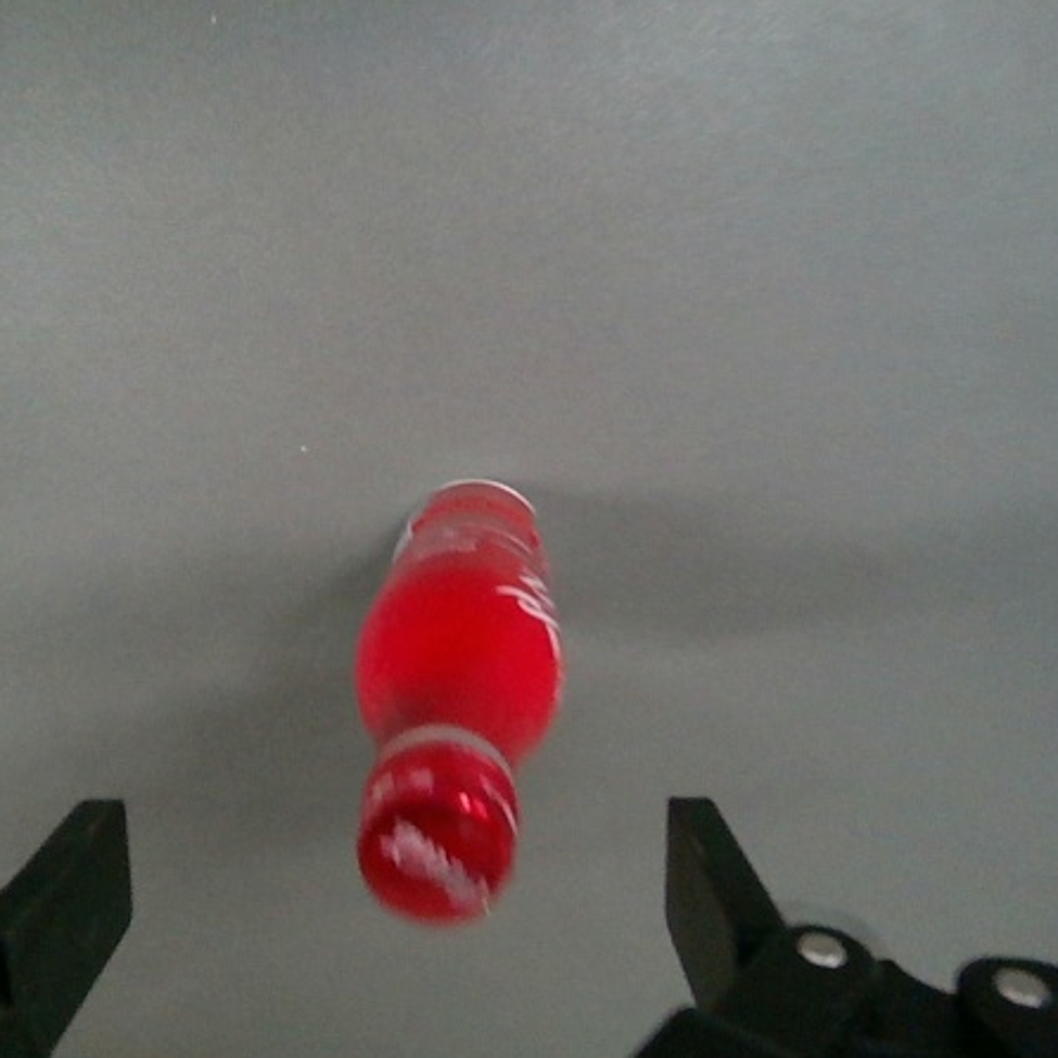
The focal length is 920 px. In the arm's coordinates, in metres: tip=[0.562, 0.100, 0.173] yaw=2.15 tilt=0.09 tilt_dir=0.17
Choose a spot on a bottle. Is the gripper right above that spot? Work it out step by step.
Bottle: at (459, 670)
Going straight down, the gripper lands at: (387, 815)
Gap right in the picture ≈ 0.012 m
Gap up in the picture ≈ 0.010 m
Picture right, in the arm's axes = (cos(yaw), sin(yaw)) = (cos(2.15), sin(2.15)) = (-0.547, 0.837)
Picture up, in the arm's axes = (-sin(yaw), cos(yaw)) = (-0.837, -0.547)
Move = gap right * picture right + gap up * picture up = 0.012 * (-0.547, 0.837) + 0.010 * (-0.837, -0.547) = (-0.015, 0.005) m
New position = tip + move = (0.562, 0.100) + (-0.015, 0.005) = (0.547, 0.105) m
Distance to move = sqrt((-0.015)^2 + 0.005^2) = 0.016 m
Lined up (within 0.02 m)? 0.016 < 0.02, so yes
